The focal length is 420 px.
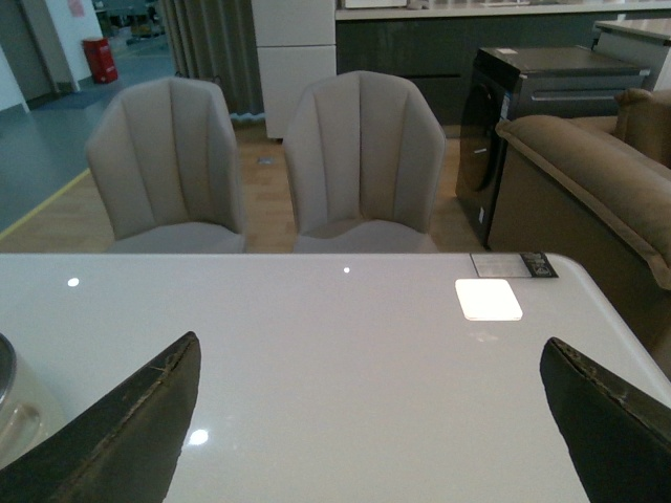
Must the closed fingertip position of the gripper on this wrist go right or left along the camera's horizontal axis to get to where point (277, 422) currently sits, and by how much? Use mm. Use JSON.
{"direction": "left", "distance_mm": 76}

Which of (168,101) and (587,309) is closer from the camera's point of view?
(587,309)

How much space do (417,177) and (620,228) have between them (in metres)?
0.521

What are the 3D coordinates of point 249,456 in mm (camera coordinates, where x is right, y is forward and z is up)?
(-94, 449, -216)

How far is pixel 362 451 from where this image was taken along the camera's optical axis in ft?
1.500

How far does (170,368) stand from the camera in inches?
3.30

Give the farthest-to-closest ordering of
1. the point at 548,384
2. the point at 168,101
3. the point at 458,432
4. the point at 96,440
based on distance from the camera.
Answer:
the point at 168,101 > the point at 458,432 > the point at 548,384 > the point at 96,440

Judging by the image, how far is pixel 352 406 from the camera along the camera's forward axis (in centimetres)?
50.8

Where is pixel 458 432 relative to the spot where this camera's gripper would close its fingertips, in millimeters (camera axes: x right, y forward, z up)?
(133, 374, -179)

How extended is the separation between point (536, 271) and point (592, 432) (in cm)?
72.3

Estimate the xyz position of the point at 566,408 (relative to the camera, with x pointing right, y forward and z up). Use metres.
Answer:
(0.049, 0.087, -0.032)

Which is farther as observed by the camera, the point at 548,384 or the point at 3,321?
the point at 3,321

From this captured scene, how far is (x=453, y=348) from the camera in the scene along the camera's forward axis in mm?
588

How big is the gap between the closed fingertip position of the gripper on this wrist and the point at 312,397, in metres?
0.447

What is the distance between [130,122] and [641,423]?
1279 millimetres

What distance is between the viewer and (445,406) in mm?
505

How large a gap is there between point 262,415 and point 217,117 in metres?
0.858

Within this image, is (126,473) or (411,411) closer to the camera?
(126,473)

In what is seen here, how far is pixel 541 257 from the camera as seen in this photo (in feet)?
2.544

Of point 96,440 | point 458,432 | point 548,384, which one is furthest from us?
point 458,432

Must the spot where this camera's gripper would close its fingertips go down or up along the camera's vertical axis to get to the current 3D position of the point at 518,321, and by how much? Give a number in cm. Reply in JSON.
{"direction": "down", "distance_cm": 7.6}

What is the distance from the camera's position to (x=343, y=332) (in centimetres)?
62.0

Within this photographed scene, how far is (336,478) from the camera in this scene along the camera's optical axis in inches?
16.96

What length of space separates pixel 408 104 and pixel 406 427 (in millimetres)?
857

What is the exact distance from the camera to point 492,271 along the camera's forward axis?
29.11 inches

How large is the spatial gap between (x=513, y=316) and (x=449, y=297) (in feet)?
0.331

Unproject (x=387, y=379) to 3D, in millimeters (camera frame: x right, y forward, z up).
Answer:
(67, 541, -160)
